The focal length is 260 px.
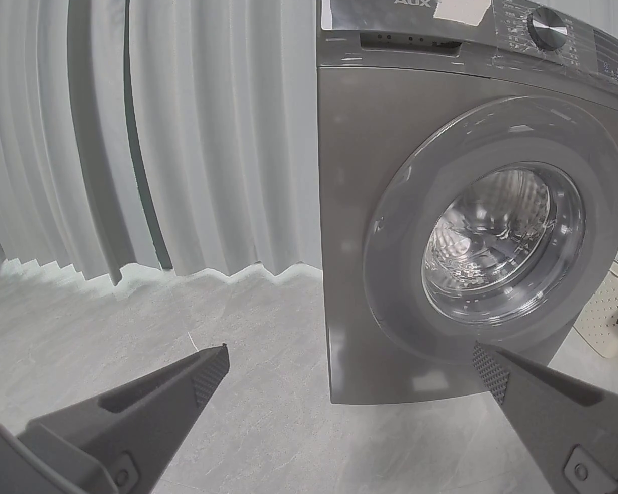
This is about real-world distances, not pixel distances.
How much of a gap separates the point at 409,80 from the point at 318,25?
0.123 m

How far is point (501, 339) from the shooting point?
0.408 m

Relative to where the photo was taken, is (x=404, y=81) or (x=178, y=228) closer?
(x=404, y=81)

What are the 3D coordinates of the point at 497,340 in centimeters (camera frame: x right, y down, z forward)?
(35.3, 19.1, 41.6)

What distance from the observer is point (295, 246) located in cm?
108.0

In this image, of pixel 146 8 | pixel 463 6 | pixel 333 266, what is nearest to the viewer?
pixel 463 6

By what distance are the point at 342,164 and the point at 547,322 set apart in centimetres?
48.5

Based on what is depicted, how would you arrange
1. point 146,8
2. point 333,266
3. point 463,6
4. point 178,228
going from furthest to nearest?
point 178,228 → point 146,8 → point 333,266 → point 463,6

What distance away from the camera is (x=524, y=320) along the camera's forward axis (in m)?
0.386

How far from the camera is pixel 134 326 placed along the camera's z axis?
0.881 m

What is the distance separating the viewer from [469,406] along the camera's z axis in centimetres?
54.9

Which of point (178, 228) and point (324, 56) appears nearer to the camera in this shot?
point (324, 56)

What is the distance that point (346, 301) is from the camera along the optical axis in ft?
1.392

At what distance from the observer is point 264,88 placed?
0.759 m

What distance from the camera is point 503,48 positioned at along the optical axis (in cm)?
20.2

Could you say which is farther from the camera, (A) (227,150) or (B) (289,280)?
(B) (289,280)

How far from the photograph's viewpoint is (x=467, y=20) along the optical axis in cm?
19.7

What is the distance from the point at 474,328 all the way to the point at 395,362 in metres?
0.171

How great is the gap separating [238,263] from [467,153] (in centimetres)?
99.3

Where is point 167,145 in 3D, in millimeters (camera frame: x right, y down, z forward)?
(-531, -359, 872)

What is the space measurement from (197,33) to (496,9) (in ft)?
2.801

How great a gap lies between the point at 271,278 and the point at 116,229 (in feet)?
2.326

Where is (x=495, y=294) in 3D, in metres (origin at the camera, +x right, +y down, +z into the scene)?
(0.367, 0.104, 0.444)
